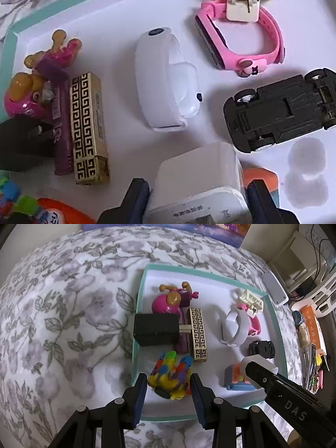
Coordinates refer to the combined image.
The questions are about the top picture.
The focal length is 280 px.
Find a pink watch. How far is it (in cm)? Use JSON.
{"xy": [242, 40], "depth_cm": 19.3}
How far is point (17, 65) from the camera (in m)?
0.225
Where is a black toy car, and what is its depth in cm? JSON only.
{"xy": [287, 110], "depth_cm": 14.8}
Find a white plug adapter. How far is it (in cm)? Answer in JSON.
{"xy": [197, 201], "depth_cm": 8.9}
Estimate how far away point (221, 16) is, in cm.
19.4
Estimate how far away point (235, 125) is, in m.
0.153
